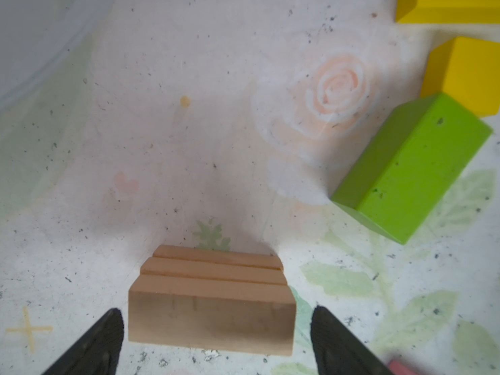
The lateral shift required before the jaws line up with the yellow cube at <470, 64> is 123 millimetres to the right.
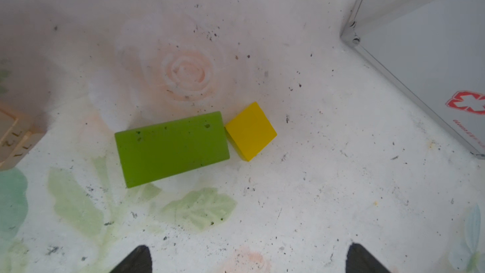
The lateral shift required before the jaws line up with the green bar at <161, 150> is 49 millimetres to the left.
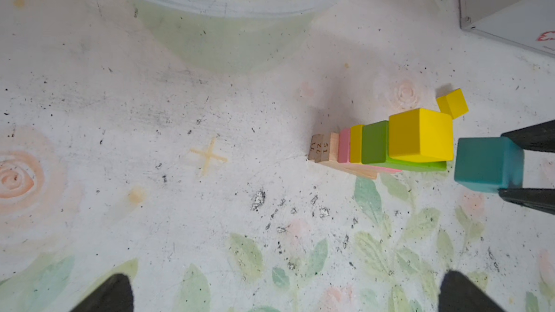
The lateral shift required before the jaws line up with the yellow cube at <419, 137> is 88 millimetres to the right.
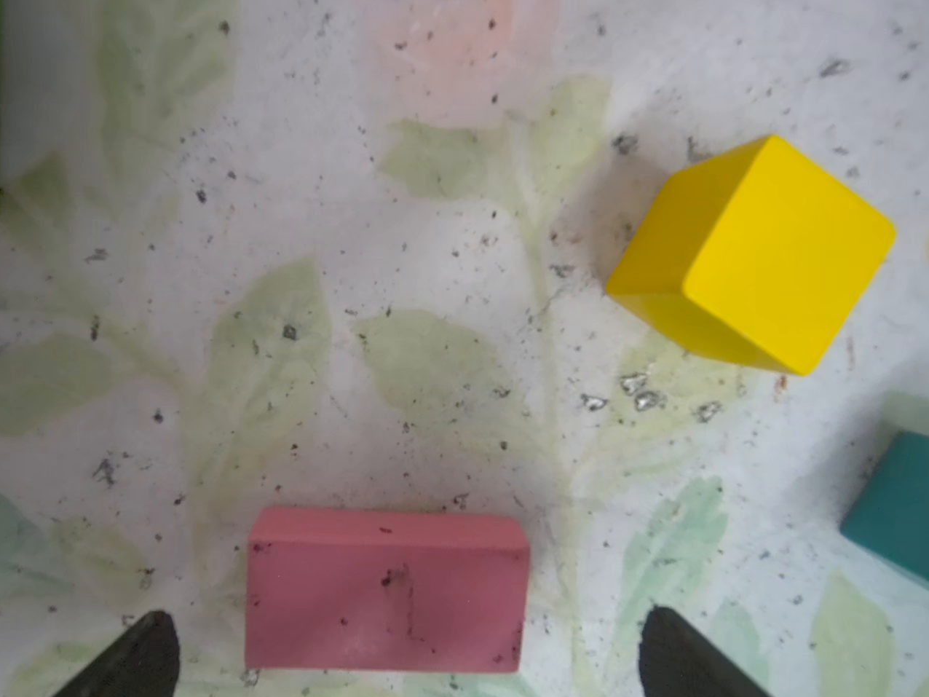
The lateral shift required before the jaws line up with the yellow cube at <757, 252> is 61 millimetres to the right.
